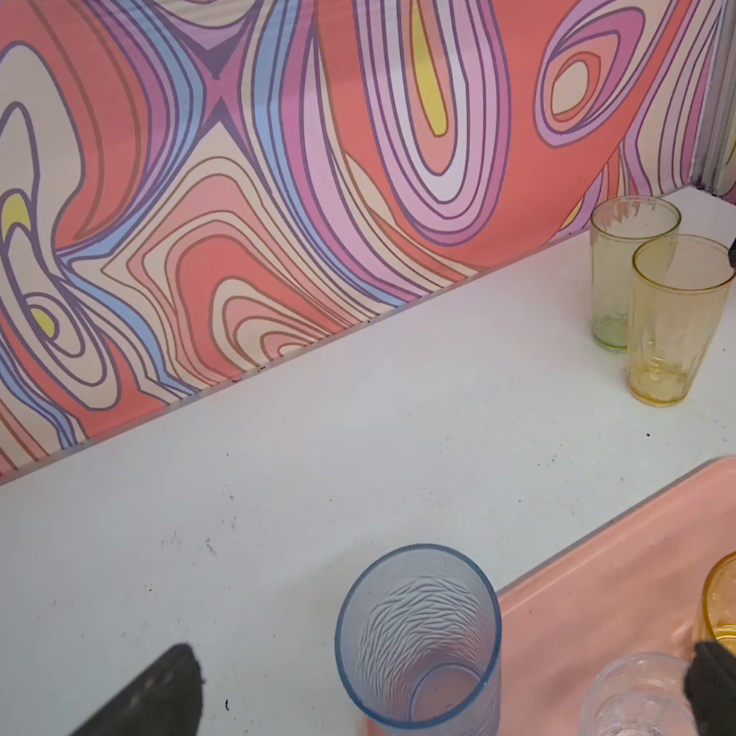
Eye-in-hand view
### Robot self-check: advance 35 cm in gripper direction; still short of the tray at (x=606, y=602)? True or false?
false

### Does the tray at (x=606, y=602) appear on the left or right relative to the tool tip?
right

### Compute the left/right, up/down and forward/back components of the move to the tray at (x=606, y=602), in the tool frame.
right 12.3 cm / down 21.6 cm / forward 20.8 cm

